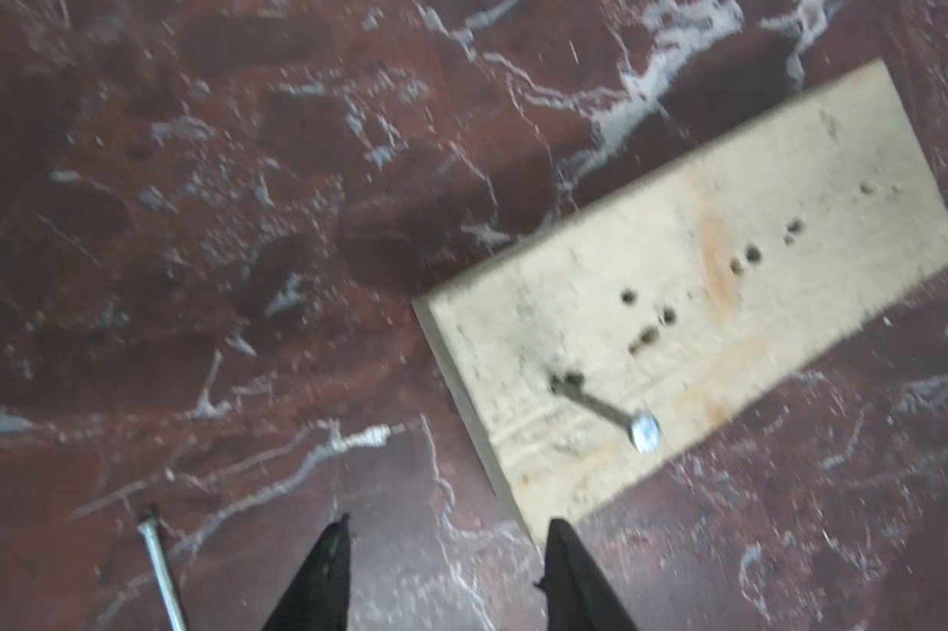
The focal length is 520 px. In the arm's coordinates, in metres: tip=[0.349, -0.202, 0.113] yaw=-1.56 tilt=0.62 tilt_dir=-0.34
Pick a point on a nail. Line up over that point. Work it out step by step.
Nail: at (602, 409)
Where the gripper would land: (382, 426)
Gap right in the picture ≈ 0.050 m
Gap up in the picture ≈ 0.015 m
Picture right, in the arm's axes = (cos(yaw), sin(yaw)) = (cos(-1.56), sin(-1.56)) = (0.011, -1.000)
Picture up, in the arm's axes = (-sin(yaw), cos(yaw)) = (1.000, 0.011)
Move = gap right × picture right + gap up × picture up = 0.050 × (0.011, -1.000) + 0.015 × (1.000, 0.011) = (0.016, -0.050) m
Goal = tip + move = (0.349, -0.202) + (0.016, -0.050) = (0.365, -0.252) m
Distance to move = √(0.016² + (-0.050)²) = 0.052 m
Lined up before the move (within 0.02 m)? 0.052 ≥ 0.02, so no
